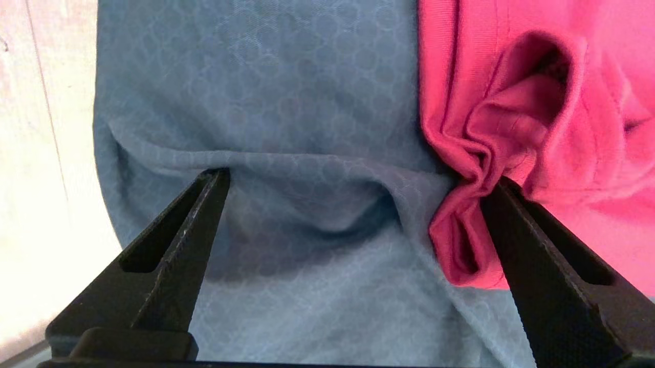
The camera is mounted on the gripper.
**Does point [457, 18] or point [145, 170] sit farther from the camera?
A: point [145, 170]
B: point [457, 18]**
A

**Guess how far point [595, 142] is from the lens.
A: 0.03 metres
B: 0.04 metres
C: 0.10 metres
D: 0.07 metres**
C

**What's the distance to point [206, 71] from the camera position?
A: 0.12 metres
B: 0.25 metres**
A

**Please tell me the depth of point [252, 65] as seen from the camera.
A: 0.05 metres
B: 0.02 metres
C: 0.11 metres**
C

